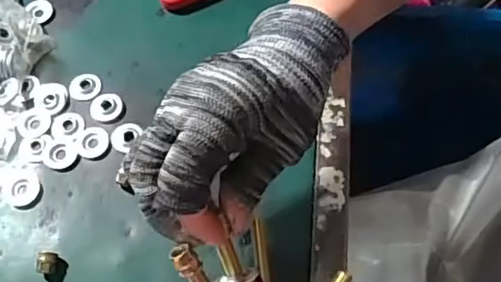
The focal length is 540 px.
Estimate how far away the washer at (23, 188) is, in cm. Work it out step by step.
Opposite edges: (23, 168), (23, 209)
True size ≈ 2.7 cm
Size in the image = 209 - 168 = 41 px
Depth = focal length * true size / size in the image = 540 * 2.7 / 41 = 35.6 cm
